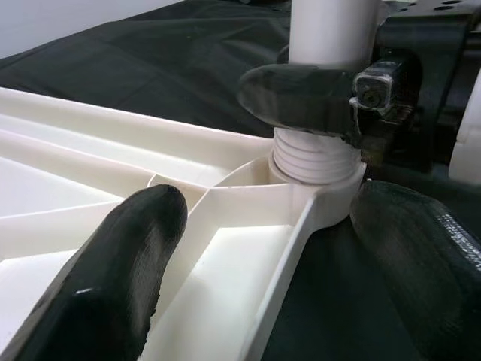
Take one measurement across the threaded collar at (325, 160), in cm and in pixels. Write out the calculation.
Actual size: about 4.2 cm
Edge pixels: (272, 152), (358, 166)
Size in pixels = sqrt((358 - 272)^2 + (166 - 152)^2) = 87 px
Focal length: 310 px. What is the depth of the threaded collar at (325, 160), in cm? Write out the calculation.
Distance = focal length * actual size / size in pixels = 310 * 4.2 / 87 = 15.0 cm
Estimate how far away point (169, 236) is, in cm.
8.6
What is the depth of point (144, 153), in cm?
21.8
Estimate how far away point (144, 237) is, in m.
0.07
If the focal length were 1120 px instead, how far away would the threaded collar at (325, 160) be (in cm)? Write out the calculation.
Distance = focal length * actual size / size in pixels = 1120 * 4.2 / 87 = 54.1 cm
